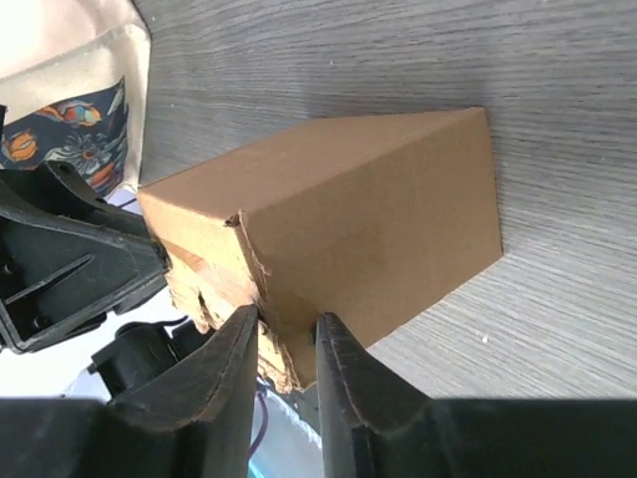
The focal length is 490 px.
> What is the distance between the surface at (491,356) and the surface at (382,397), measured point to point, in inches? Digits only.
6.5
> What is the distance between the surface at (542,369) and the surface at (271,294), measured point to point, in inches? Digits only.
5.1
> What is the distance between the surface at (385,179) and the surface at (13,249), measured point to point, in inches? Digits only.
7.3
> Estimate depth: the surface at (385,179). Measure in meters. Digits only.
0.153
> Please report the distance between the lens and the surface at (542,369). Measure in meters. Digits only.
0.203
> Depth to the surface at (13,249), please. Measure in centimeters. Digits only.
22.6
